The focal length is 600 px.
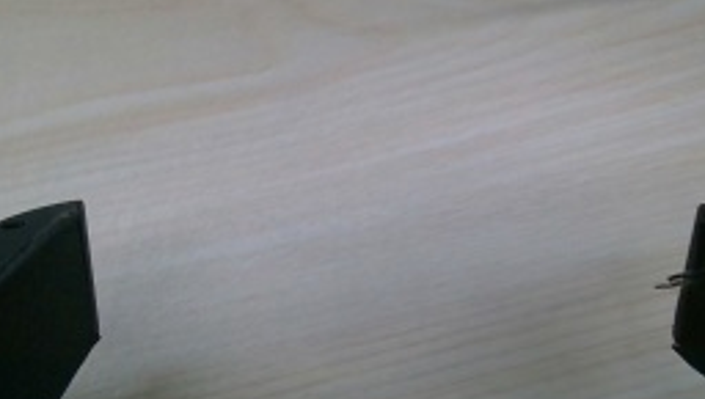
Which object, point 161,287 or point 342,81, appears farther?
point 342,81

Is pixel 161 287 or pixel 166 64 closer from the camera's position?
pixel 161 287

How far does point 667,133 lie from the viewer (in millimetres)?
142

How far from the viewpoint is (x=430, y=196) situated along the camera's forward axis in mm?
130

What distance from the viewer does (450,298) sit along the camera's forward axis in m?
0.12

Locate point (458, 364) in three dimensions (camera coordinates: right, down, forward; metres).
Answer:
(0.020, 0.031, 0.113)

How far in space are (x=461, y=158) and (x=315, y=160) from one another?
3.3 cm

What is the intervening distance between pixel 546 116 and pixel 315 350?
78 millimetres

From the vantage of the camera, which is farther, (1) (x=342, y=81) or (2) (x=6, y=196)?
(1) (x=342, y=81)

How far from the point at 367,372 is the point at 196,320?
0.03 meters

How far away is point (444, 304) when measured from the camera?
0.388 feet

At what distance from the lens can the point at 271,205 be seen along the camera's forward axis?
127mm

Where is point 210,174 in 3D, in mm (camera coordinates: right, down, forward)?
(-31, -5, 130)

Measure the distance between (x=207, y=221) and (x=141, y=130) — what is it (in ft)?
0.10

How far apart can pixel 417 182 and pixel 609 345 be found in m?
0.05

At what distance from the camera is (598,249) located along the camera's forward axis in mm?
126

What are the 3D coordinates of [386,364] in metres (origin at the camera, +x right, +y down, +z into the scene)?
(0.006, 0.031, 0.112)

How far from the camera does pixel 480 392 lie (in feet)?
0.36

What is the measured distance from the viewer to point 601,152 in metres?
0.14

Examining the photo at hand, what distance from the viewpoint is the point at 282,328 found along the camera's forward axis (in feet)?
0.37

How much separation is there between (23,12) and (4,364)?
0.382ft
